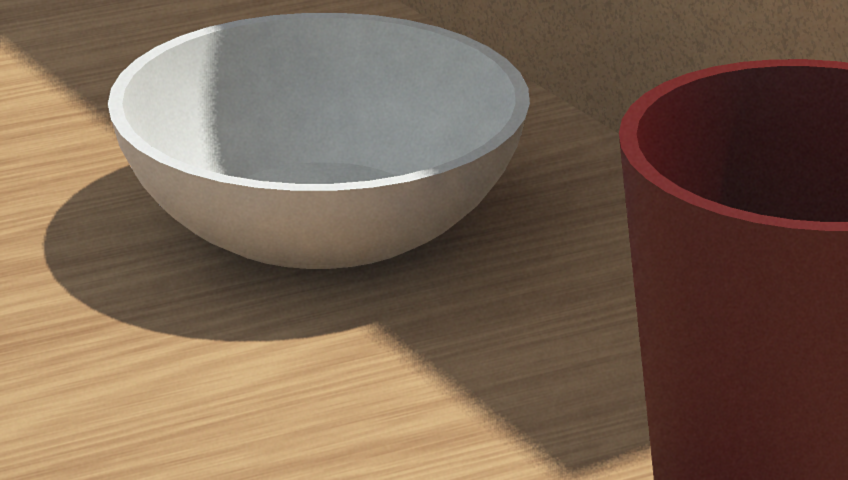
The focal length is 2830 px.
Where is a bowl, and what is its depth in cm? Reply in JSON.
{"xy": [319, 131], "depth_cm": 64.1}
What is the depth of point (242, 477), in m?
0.529
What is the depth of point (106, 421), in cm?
54.7
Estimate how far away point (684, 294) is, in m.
0.468
